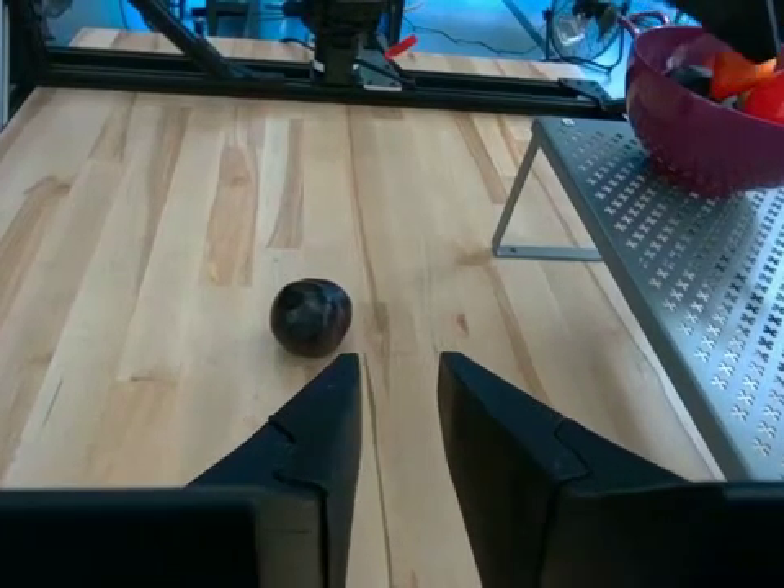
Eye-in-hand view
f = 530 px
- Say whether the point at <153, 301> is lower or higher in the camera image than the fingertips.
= higher
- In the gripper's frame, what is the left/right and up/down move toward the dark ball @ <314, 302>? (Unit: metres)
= 0.041 left, 0.078 down
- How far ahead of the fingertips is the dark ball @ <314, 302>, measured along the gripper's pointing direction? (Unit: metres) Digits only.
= 0.244
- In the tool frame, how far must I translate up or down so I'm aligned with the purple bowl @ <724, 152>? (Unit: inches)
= 1.0 up
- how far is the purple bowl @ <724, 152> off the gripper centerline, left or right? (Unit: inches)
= 7.9 right
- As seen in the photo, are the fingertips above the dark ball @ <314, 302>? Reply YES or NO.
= NO
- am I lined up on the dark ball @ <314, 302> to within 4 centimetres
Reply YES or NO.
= NO
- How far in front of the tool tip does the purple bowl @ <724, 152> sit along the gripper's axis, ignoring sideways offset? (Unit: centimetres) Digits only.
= 21.8
